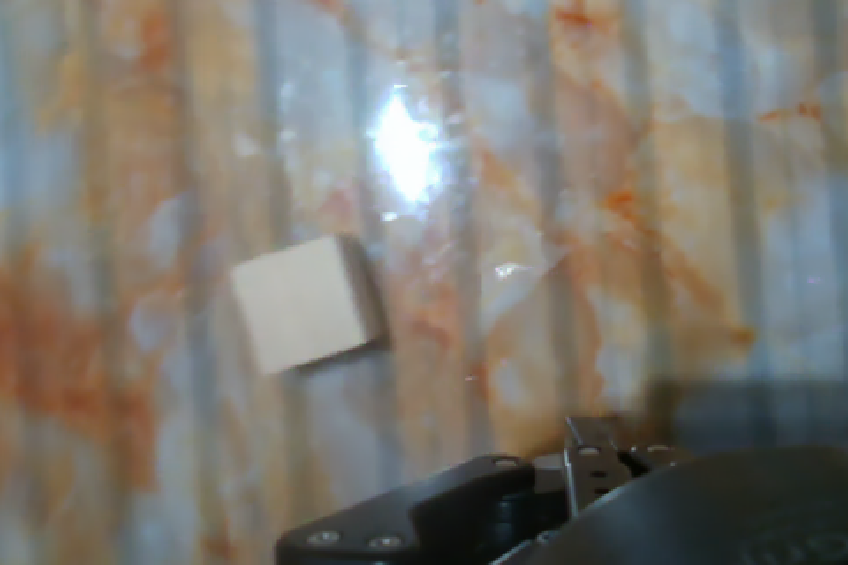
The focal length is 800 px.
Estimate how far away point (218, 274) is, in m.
0.401
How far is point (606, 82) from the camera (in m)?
0.391
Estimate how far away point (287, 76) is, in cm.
40.0
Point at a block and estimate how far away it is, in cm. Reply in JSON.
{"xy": [302, 285], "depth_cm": 35.0}
